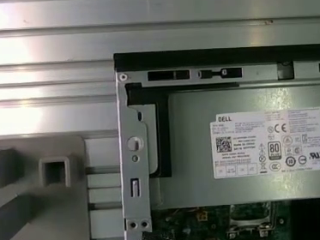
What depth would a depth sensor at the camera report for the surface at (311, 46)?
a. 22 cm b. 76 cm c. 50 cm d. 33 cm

a

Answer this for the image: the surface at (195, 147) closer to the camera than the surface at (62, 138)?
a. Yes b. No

a

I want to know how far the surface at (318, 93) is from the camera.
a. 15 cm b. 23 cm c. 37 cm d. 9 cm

b

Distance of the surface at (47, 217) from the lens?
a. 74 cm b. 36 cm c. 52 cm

b

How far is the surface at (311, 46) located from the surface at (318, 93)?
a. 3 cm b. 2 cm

a

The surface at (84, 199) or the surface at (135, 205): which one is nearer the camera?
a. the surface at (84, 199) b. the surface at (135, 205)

b

